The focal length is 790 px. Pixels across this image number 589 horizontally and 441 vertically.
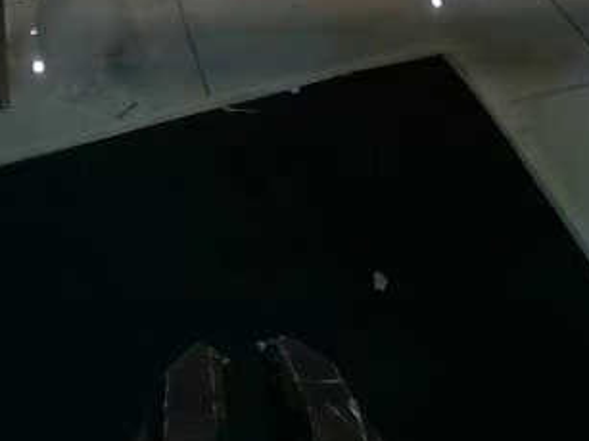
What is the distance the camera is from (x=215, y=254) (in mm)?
948

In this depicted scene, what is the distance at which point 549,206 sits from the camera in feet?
3.26

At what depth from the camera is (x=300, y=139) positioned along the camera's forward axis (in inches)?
42.13

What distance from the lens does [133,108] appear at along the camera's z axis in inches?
43.97

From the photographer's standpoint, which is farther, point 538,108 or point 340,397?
point 538,108

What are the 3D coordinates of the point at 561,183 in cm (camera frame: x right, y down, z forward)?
(32.4, -4.4, 101.7)

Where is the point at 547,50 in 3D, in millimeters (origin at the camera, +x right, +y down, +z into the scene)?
(351, -237, 1170)

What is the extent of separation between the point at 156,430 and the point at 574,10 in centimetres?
125.6

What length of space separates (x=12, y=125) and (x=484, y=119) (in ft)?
2.16

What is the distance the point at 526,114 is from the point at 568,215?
6.84 inches

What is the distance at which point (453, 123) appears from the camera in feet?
3.55

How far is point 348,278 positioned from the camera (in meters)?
0.93

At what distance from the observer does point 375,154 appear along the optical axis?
1049 mm

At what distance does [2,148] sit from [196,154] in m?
0.28

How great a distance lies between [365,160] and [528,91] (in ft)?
0.84

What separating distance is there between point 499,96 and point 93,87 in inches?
22.67

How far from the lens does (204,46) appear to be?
1.20 metres

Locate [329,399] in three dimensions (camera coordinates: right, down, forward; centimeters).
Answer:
(0.4, 2.0, 8.6)

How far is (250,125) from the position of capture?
1089 mm
